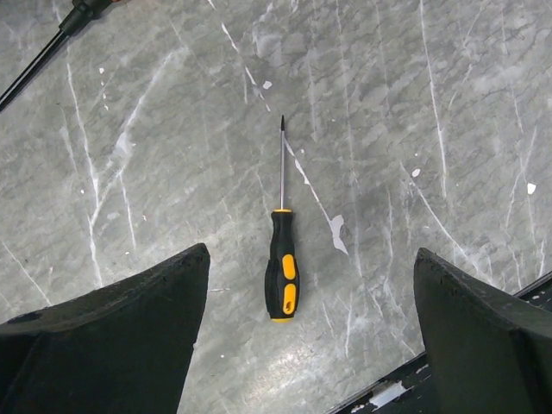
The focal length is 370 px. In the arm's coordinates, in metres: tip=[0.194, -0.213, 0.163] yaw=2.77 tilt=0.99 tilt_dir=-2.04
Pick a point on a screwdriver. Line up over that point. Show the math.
Screwdriver: at (283, 273)
Spot straight below the gripper: (292, 249)
Offset right in the image: about -0.006 m
Offset up in the image: about -0.017 m
Image right, in the arm's axes = (cos(yaw), sin(yaw)) = (cos(2.77), sin(2.77)) = (-0.932, 0.363)
Image up, in the arm's axes = (-sin(yaw), cos(yaw)) = (-0.363, -0.932)
Move = offset right * image right + offset up * image up = -0.006 * (-0.932, 0.363) + (-0.017) * (-0.363, -0.932) = (0.012, 0.014) m
New position = tip + move = (0.194, -0.213) + (0.012, 0.014) = (0.206, -0.199) m
Length of the move = sqrt(0.012^2 + 0.014^2) = 0.018 m
Lined up already (within 0.02 m)? 0.018 < 0.02, so yes
